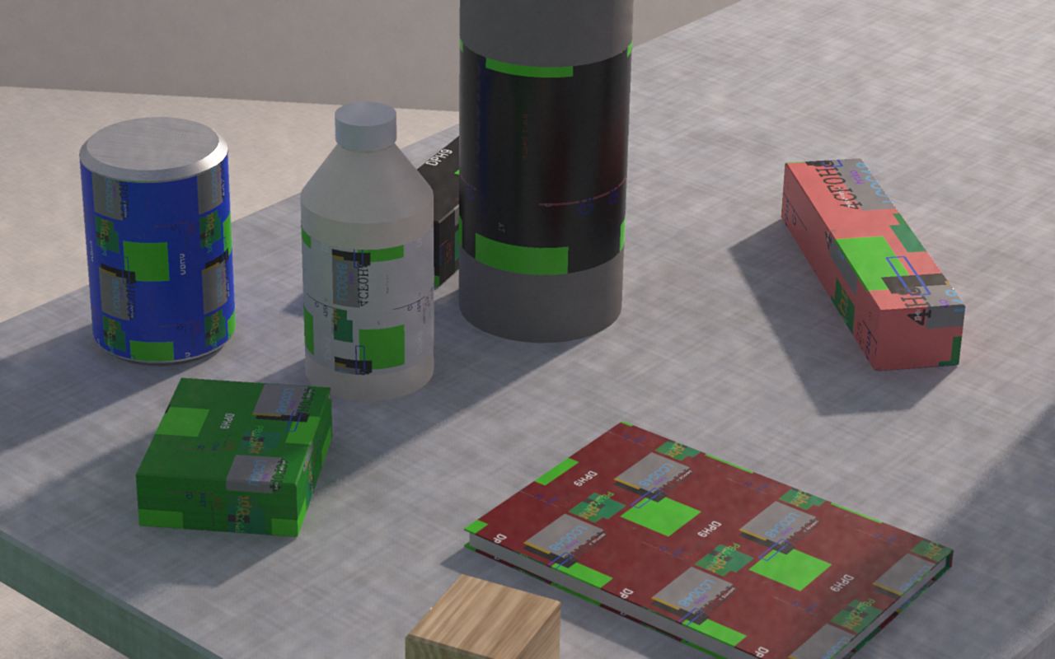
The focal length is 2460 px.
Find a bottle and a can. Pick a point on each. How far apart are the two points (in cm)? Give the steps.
Bottle: at (368, 263), depth: about 119.6 cm
Can: at (158, 240), depth: about 122.3 cm
Difference in the image plane: about 10.6 cm
Depth difference = 122.3 - 119.6 = 2.7 cm
Straight-line distance = sqrt(difference in the image plane^2 + depth difference^2) = sqrt(10.6^2 + 2.7^2) = 10.9 cm
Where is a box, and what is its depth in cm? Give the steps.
Position in the image: (236, 457)
Edge pixels: (148, 450), (322, 462)
Apparent span = sqrt((322 - 148)^2 + (462 - 450)^2) = 174 px
True span: about 8.2 cm
Distance = focal length * true span / apparent span = 2460 * 8.2 / 174 = 115.9 cm
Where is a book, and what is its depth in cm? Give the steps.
Position in the image: (709, 550)
Edge pixels: (528, 484), (887, 624)
Apparent span = sqrt((887 - 528)^2 + (624 - 484)^2) = 385 px
True span: about 18.3 cm
Distance = focal length * true span / apparent span = 2460 * 18.3 / 385 = 116.9 cm
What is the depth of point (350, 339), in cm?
121.7
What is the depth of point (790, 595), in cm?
106.9
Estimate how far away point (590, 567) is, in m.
1.09
